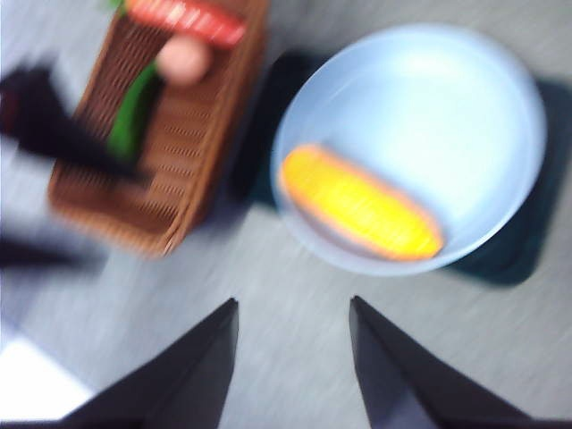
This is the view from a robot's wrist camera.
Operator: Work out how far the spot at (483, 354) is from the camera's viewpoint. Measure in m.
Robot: Estimated at 0.282 meters.
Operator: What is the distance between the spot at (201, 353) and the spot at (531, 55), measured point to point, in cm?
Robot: My estimate is 34.0 centimeters.
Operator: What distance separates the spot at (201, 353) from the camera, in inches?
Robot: The depth is 3.4 inches.
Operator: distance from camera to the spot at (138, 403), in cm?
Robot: About 6.9 centimeters.
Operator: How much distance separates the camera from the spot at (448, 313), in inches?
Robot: Estimated at 11.7 inches.
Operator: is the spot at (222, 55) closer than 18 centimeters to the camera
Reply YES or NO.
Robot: NO
